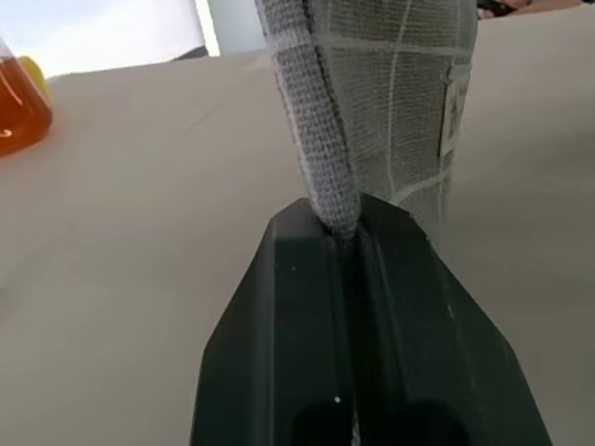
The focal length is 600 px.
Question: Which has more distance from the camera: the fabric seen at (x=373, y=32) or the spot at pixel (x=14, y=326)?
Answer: I'd go with the spot at pixel (x=14, y=326).

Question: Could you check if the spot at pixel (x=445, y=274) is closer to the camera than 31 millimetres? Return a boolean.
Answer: False

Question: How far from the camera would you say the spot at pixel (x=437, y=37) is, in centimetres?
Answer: Roughly 13 centimetres from the viewpoint.

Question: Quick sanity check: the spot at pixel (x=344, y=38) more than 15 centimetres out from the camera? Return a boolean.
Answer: False

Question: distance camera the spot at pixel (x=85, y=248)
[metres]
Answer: 0.31 metres from the camera.

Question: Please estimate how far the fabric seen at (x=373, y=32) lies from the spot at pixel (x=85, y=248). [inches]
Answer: Around 10 inches, point to point.

